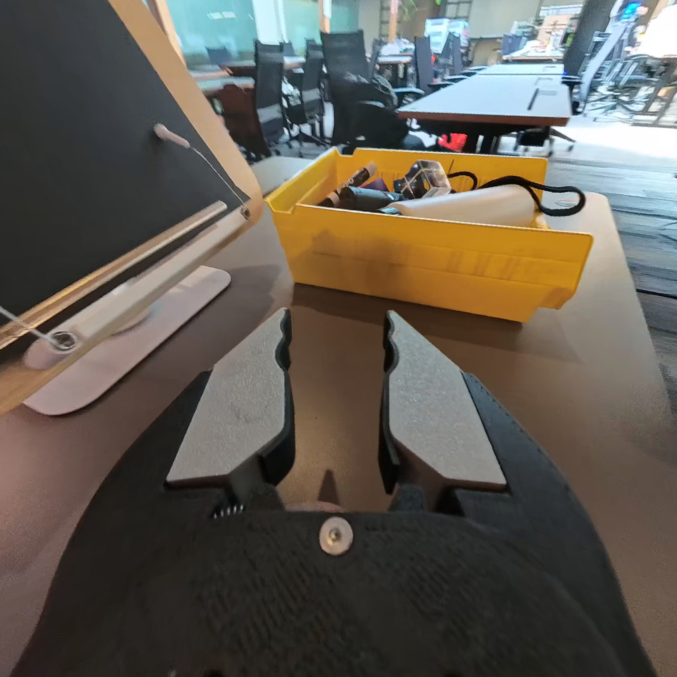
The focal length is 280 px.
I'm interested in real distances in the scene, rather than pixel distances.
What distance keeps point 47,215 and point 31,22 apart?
137 mm

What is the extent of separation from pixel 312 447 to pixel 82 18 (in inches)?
14.43

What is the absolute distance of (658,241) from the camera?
1889mm

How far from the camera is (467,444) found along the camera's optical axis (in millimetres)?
70

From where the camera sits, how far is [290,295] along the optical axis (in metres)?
0.340

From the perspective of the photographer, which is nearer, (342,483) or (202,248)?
(342,483)

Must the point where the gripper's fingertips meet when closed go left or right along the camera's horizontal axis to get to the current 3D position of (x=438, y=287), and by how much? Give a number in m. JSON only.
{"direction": "right", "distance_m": 0.103}

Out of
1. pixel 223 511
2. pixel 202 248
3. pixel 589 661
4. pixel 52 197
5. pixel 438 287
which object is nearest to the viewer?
pixel 589 661

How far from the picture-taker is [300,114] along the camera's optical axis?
3235 millimetres

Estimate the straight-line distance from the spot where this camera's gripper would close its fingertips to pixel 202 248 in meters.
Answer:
0.157

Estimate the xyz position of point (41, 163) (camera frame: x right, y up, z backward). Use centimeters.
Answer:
(-18.8, 11.1, -18.0)

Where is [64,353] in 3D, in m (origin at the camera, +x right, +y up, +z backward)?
(-0.157, -0.009, -0.163)

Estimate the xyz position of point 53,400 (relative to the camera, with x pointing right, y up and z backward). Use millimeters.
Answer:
(-242, -53, -241)

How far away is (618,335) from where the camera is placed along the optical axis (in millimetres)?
278

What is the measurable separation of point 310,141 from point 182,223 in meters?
4.077

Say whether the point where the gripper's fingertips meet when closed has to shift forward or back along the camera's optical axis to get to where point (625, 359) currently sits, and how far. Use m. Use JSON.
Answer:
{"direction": "forward", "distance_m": 0.105}

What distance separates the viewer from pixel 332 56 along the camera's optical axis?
1.684m

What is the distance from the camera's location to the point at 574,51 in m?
3.761

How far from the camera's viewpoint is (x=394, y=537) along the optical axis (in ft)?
0.163

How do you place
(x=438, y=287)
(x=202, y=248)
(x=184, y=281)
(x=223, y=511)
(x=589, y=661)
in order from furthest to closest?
1. (x=184, y=281)
2. (x=438, y=287)
3. (x=202, y=248)
4. (x=223, y=511)
5. (x=589, y=661)

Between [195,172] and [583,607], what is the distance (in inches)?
13.63

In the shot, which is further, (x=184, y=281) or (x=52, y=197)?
(x=184, y=281)

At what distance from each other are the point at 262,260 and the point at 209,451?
0.365m

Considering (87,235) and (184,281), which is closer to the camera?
(87,235)

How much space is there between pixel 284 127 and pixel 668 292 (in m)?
3.035

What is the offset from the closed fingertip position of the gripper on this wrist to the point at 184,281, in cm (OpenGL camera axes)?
(-19.4, 5.8, -20.8)

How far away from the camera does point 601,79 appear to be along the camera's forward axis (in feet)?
13.042
